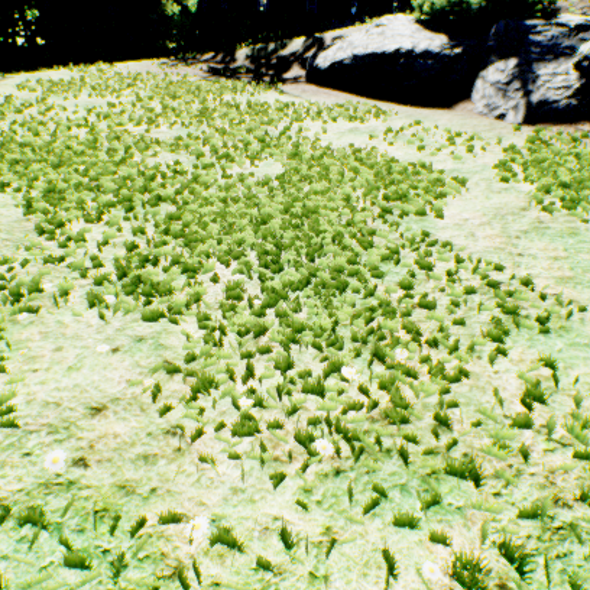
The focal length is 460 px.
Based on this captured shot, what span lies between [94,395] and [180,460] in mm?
606

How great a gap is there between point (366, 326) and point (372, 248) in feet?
3.32

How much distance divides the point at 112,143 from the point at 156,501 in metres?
5.20

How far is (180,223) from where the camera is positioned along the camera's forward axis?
397 centimetres

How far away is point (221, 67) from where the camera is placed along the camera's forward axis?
40.5 feet

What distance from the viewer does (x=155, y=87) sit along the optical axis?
30.6 feet

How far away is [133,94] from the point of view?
8.63 metres

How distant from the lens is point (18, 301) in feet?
9.57

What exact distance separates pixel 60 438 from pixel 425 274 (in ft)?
8.08

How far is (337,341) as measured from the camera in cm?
269

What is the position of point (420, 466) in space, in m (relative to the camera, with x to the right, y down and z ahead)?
(0.52, 0.71, 2.00)

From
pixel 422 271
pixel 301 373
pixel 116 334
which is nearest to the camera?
pixel 301 373

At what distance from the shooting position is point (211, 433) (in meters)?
2.13

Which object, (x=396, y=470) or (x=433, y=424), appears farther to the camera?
(x=433, y=424)

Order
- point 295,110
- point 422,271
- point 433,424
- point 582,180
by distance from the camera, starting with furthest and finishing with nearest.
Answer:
point 295,110 > point 582,180 > point 422,271 > point 433,424

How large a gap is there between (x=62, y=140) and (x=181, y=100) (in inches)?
127

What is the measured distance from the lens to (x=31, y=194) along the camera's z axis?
14.6ft

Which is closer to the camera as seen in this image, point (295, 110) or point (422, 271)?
point (422, 271)

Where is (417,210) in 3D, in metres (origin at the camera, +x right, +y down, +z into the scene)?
(1.10, -0.78, 4.17)

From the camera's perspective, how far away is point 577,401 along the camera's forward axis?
2319 mm

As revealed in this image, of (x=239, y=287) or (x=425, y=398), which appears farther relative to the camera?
(x=239, y=287)

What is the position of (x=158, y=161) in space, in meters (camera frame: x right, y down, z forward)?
(-1.64, -1.61, 5.39)

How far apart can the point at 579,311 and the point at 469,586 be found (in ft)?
6.67
